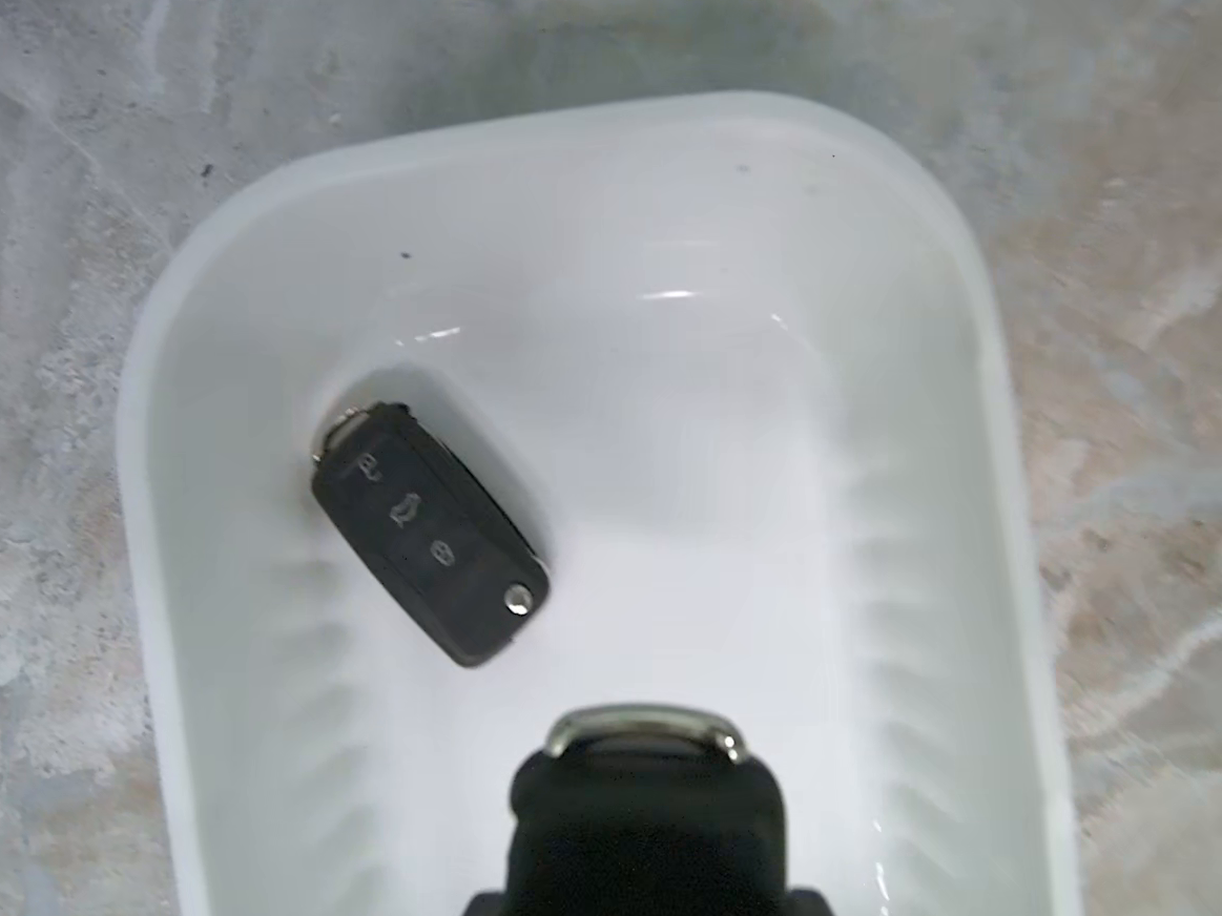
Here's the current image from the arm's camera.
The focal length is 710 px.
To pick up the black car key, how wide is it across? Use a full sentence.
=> Side to side, the width of the black car key is about 35 millimeters.
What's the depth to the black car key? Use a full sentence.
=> The image puts the black car key at a depth of 182 millimeters.
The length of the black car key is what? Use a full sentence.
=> The true length of the black car key, not its pixel size, is 70 millimeters.
